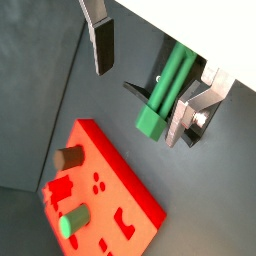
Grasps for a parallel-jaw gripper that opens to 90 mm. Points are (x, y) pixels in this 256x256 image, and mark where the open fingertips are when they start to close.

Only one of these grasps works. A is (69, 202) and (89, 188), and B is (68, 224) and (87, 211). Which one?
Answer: B

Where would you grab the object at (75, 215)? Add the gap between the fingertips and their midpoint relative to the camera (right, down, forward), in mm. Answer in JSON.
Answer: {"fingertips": [[72, 202], [82, 235]], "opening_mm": 53, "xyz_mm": [-97, 137, 318]}

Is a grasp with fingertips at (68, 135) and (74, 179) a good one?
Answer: Yes

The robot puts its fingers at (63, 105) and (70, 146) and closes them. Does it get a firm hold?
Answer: No

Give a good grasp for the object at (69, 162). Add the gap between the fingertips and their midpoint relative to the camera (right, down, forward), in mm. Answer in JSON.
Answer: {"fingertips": [[69, 139], [74, 174]], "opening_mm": 54, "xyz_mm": [-109, 43, 321]}

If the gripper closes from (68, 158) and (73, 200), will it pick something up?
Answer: No

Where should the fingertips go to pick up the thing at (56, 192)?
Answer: [[57, 172], [63, 206]]

